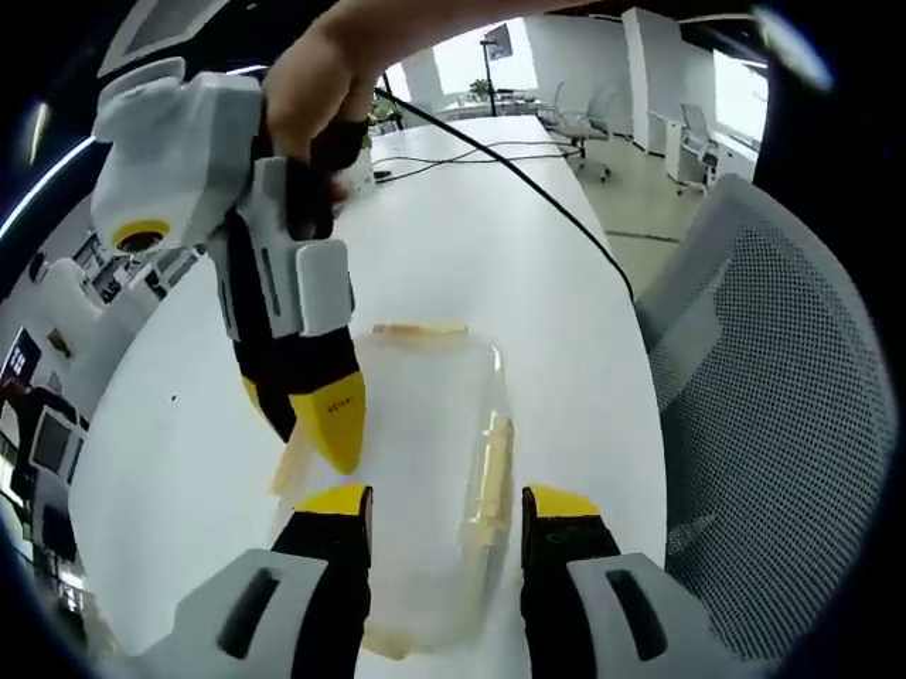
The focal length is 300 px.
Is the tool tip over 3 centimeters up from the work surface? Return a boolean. True
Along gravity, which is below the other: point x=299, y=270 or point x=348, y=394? Point x=348, y=394
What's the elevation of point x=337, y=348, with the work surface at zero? Roughly 13.1 centimeters
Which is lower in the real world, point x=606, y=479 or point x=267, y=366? Point x=606, y=479
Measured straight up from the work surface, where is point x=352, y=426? Roughly 10.5 centimeters
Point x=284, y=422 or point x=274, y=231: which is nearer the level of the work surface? Point x=284, y=422
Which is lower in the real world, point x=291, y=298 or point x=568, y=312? Point x=568, y=312
